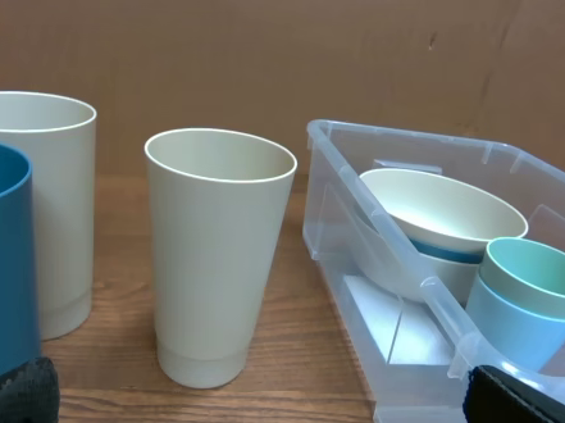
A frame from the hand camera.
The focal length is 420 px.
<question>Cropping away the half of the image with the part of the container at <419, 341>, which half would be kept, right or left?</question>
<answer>Left.</answer>
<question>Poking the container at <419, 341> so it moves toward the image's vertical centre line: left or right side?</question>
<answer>Right.</answer>
